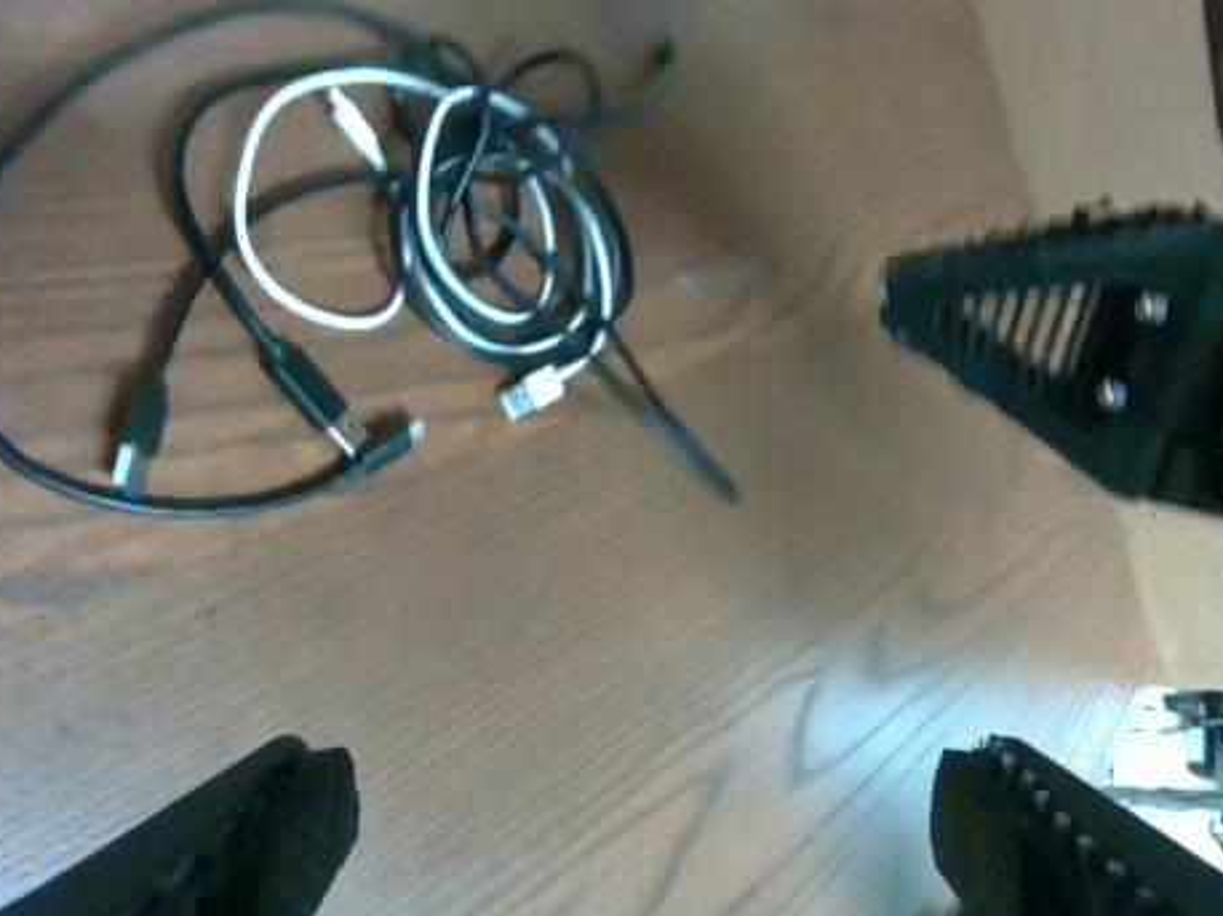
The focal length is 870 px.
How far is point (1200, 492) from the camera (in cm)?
20.5
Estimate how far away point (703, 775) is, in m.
0.405
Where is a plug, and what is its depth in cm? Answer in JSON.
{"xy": [540, 388], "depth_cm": 36.3}
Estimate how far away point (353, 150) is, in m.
0.323
